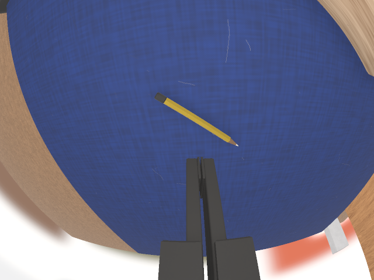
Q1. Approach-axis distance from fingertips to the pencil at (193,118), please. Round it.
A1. Around 2 in to go.

